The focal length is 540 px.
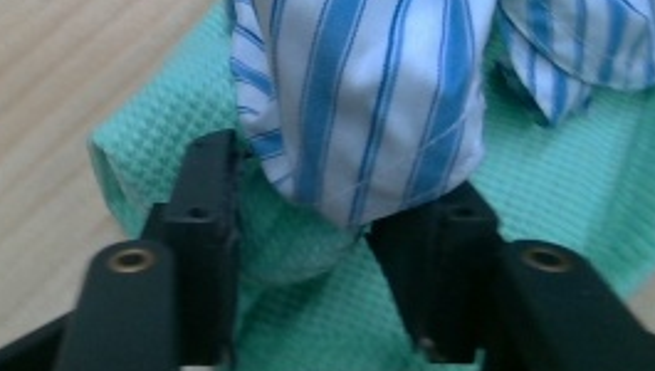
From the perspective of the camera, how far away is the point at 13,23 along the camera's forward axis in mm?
142

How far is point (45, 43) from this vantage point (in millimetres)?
140

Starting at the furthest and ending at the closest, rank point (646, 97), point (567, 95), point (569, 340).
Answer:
point (646, 97) > point (567, 95) > point (569, 340)

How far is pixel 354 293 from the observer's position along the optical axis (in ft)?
0.338

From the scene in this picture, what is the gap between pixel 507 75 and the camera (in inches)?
4.95

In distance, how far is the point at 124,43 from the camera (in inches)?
5.63

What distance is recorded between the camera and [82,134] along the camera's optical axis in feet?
0.429

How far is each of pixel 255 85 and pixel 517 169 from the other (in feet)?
0.224

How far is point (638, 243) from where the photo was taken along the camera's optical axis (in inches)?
5.31

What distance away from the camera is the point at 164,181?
96 millimetres

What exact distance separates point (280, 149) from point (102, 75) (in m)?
0.083

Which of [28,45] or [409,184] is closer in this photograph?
[409,184]

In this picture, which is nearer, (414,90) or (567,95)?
(414,90)

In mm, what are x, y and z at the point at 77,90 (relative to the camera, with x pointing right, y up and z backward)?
(-67, 25, -136)

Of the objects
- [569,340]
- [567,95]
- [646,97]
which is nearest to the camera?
[569,340]

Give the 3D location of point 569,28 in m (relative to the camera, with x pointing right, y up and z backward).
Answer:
(0.050, 0.033, -0.119)

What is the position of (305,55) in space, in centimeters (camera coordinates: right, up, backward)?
(-0.3, 1.7, -7.0)

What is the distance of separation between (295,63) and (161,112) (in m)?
0.035

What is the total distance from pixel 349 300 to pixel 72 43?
0.343 ft

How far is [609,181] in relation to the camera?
0.463ft

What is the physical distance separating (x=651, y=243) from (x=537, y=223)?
0.034 m

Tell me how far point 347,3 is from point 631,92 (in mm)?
102

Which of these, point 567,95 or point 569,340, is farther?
point 567,95
